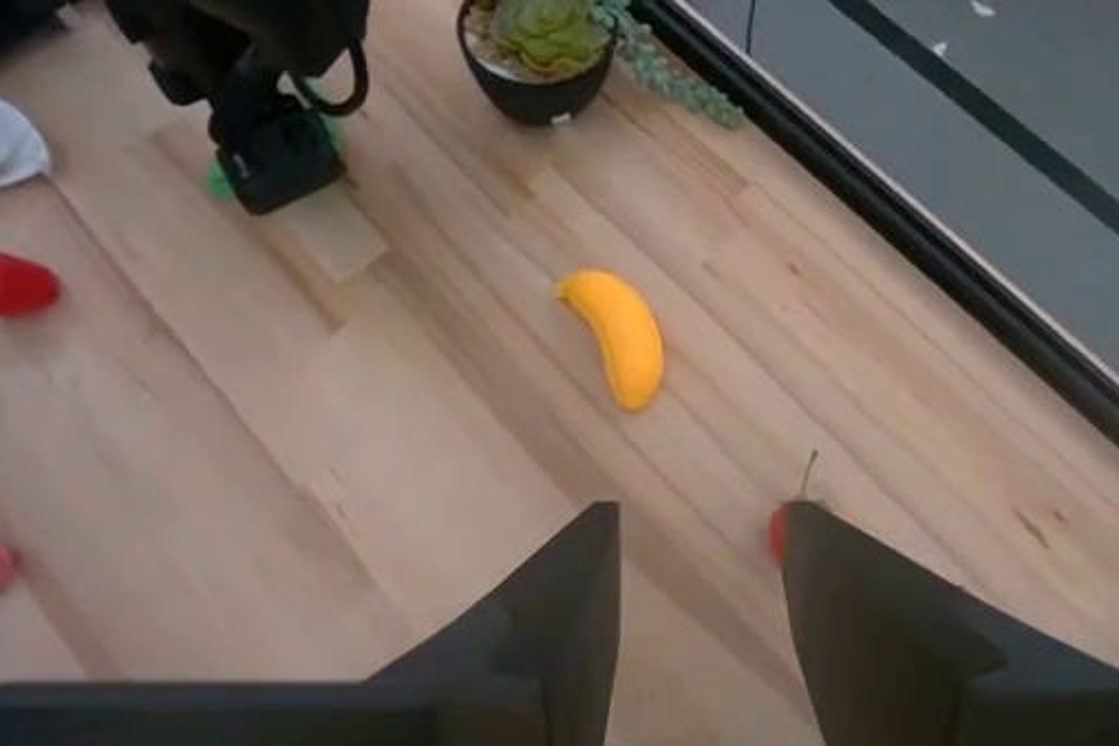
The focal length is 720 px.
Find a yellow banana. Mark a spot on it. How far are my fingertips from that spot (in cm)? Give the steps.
Where the fingertips would meet: at (712, 523), depth ≈ 10.9 cm
Yellow banana: at (597, 294), depth ≈ 43.1 cm
Ahead = object depth - fingertip depth = 43.1 - 10.9 = 32.2 cm
Right of the fingertips ≈ -3.8 cm
Down from the fingertips ≈ -8.2 cm
Distance = sqrt(ahead^2 + right^2 + down^2) = sqrt(32.2^2 + (-3.8)^2 + (-8.2)^2) = 33.4 cm
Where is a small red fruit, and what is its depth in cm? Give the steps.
Pixel: (9, 285)
Edges: (1, 252), (1, 316)
Apparent size = 316 - 252 = 64 px
True size ≈ 3.8 cm
Distance from the camera = focal length * true size / apparent size = 720 * 3.8 / 64 = 42.8 cm
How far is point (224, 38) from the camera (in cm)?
34.6
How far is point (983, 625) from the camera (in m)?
0.067
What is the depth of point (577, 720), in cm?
6.9
